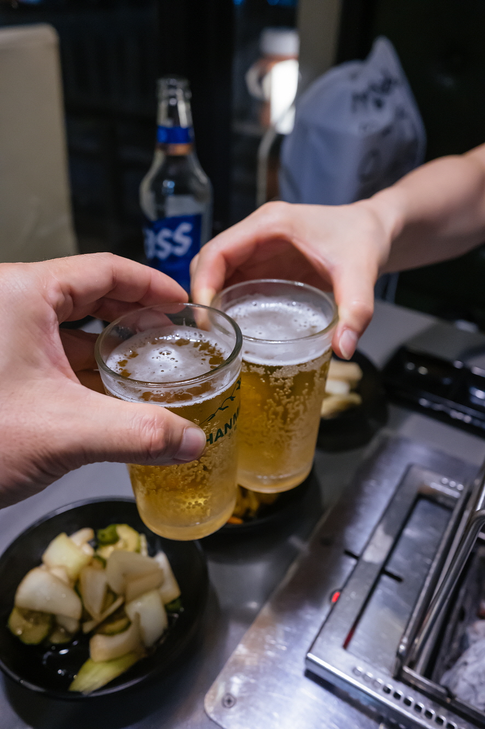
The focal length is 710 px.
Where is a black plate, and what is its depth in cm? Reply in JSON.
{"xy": [358, 416], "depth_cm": 58.7}
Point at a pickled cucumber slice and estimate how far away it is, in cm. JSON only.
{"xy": [101, 672], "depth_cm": 40.4}
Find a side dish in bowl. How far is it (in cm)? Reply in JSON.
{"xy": [97, 600], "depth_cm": 43.4}
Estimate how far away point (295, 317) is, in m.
0.442
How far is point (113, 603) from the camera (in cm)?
43.9
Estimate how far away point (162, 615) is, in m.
0.428
